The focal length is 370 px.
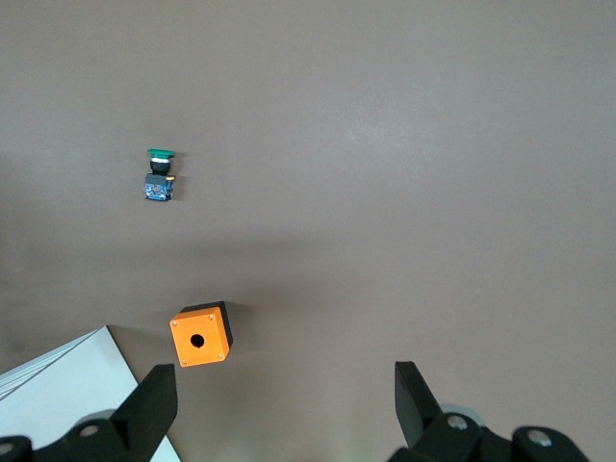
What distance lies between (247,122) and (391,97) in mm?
226

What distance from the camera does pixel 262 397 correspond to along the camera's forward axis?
655mm

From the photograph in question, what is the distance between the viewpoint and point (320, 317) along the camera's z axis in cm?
63.0

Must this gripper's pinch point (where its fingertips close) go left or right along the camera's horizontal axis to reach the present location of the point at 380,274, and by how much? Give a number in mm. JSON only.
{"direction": "right", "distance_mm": 127}

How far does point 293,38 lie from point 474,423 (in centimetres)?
58.1

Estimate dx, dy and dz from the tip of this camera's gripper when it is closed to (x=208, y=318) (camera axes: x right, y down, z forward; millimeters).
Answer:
(-145, 71, 406)

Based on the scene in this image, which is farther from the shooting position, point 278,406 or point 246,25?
point 278,406

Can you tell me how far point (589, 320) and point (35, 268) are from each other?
0.941 meters

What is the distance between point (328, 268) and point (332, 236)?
0.053 meters

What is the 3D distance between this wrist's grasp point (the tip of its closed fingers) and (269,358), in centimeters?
50.9

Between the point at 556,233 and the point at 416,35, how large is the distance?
0.386m

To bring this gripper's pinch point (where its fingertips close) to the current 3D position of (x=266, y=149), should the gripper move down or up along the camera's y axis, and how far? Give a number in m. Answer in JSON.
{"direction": "up", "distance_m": 0.191}

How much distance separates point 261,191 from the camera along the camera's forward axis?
1.968ft

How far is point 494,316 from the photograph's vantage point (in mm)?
623

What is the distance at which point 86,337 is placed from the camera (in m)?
0.610

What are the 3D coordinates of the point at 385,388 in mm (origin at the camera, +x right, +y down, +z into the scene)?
(131, 272, 648)

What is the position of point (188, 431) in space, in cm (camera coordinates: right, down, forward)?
(-22.1, 36.1, 66.9)

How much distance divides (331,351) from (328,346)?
0.033 feet

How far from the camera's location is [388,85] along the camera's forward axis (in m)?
0.571

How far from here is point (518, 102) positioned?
571 millimetres

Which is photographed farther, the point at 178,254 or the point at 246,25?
the point at 178,254

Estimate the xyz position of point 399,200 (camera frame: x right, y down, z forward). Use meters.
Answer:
(0.144, -0.051, 0.598)

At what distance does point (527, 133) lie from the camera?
1.895ft

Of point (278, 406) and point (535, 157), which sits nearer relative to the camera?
point (535, 157)

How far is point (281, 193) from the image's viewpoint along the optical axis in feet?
1.969
